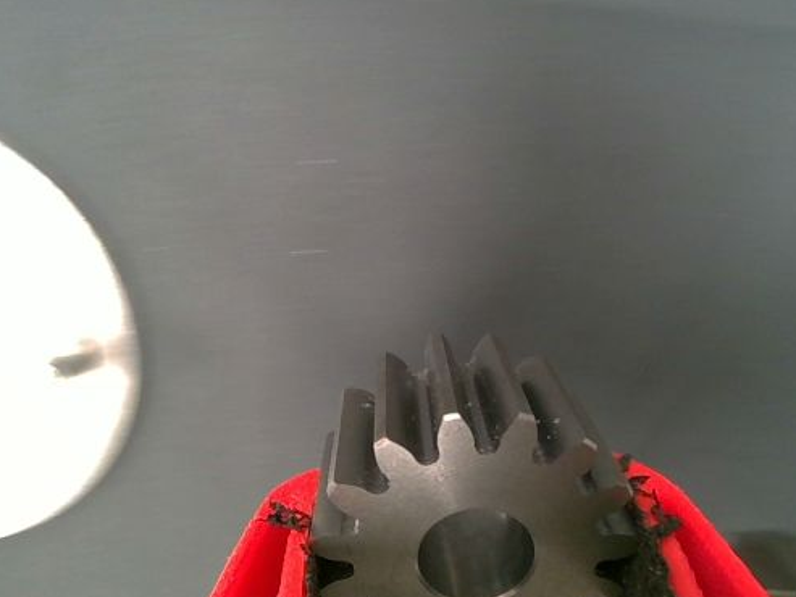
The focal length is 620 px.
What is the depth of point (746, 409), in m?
0.196
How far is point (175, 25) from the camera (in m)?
0.161
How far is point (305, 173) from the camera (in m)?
0.176
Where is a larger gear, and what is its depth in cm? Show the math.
Position in the image: (475, 492)
Edge pixels: (317, 509), (627, 499)
Size in pixels = √((627 - 317)² + (509 - 499)²) = 310 px
Physical size ≈ 3.9 cm
Depth = focal length × physical size / size in pixels = 620 × 3.9 / 310 = 7.8 cm
